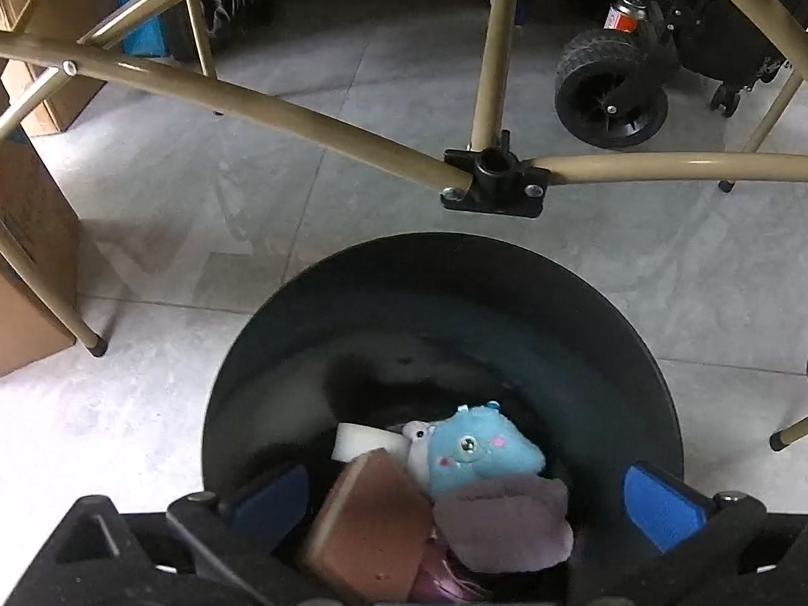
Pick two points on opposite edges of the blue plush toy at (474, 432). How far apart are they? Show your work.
Real size: about 5.6 cm
Opposite edges: (469, 408), (486, 478)
Size in pixels = sqrt((486 - 469)^2 + (478 - 408)^2) = 72 px
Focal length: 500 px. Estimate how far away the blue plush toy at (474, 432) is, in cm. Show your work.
Depth = focal length * real size / size in pixels = 500 * 5.6 / 72 = 38.9 cm
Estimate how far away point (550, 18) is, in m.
0.90
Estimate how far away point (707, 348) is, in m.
0.58
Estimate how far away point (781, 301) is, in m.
0.63
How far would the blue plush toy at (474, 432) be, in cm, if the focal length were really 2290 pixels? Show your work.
Depth = focal length * real size / size in pixels = 2290 * 5.6 / 72 = 178.1 cm
